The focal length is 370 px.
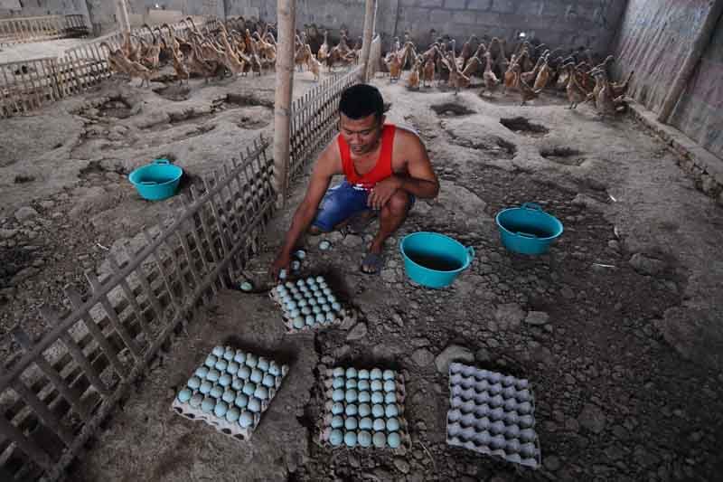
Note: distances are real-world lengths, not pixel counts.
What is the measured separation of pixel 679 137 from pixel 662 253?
11.5 feet

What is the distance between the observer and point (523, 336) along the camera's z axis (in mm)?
2801

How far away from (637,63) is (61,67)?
12.1 m

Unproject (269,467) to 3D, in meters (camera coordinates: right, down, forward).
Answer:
(-0.50, 1.24, 2.02)

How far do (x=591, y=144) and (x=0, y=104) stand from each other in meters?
9.93

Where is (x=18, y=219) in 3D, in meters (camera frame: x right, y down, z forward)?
(-3.65, -0.23, 3.90)

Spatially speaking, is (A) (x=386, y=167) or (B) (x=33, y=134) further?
(B) (x=33, y=134)

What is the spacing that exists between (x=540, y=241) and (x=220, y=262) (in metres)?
2.79

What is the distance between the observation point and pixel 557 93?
9.42m

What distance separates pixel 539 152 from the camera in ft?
19.1

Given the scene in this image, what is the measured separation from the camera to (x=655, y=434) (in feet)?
7.24

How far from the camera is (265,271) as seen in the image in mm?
3318

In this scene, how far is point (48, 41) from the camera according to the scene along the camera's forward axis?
1208cm

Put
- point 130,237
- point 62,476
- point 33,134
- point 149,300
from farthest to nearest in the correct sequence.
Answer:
point 33,134 > point 130,237 > point 149,300 > point 62,476

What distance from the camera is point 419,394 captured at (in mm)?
2402

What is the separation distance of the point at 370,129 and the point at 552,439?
89.2 inches

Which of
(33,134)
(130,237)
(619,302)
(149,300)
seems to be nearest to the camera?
(149,300)

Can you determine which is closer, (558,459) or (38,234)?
(558,459)

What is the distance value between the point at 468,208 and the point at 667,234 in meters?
2.09

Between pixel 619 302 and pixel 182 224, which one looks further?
pixel 619 302

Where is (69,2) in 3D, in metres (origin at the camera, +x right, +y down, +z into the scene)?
(-10.44, -8.52, 13.10)

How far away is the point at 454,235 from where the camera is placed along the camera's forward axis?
3.91m

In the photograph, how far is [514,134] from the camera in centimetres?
637
